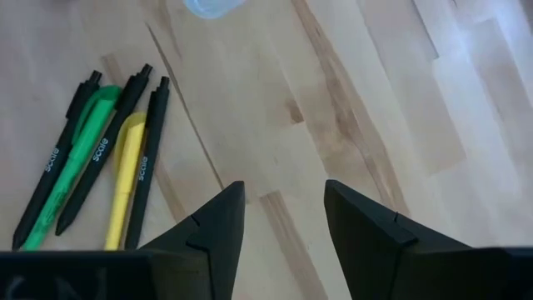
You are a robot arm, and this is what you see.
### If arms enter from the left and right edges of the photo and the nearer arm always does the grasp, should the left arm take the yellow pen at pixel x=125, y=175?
yes

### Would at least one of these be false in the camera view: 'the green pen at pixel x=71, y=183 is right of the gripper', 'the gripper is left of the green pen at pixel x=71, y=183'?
yes

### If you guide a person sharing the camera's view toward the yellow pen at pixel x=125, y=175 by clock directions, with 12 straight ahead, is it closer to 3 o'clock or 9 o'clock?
9 o'clock

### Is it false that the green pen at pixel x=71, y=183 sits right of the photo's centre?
yes

